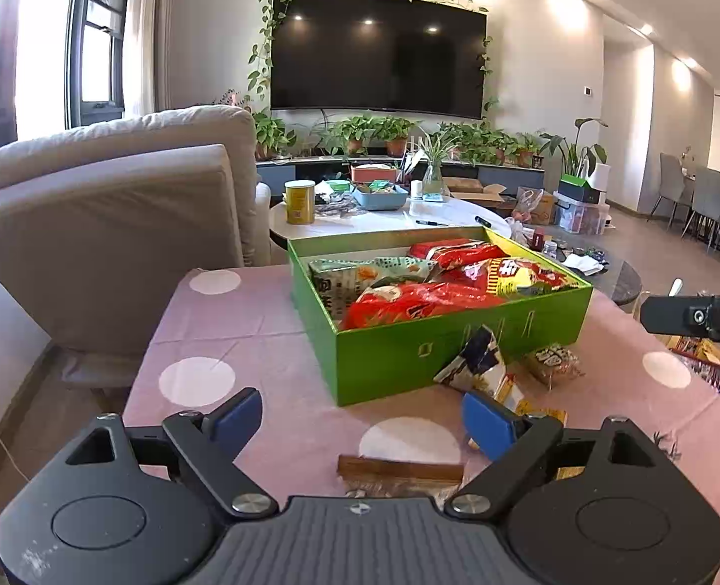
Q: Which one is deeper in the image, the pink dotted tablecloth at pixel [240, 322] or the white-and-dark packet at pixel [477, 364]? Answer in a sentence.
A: Of the white-and-dark packet at pixel [477, 364] and the pink dotted tablecloth at pixel [240, 322], the more distant from the viewpoint is the pink dotted tablecloth.
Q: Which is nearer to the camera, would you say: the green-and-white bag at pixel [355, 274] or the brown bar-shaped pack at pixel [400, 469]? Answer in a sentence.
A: Of the green-and-white bag at pixel [355, 274] and the brown bar-shaped pack at pixel [400, 469], the lower depth value goes to the brown bar-shaped pack.
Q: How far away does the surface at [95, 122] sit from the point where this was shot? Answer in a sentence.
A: The camera is separated from the surface at [95, 122] by 143.3 centimeters.
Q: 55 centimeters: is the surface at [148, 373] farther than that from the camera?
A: no
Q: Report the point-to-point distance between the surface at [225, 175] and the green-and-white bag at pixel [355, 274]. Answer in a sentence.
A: In the real scene, the surface at [225, 175] and the green-and-white bag at pixel [355, 274] are separated by 28.7 centimeters, point to point.
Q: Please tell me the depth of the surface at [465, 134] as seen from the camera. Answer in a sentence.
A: The depth of the surface at [465, 134] is 248.9 centimeters.
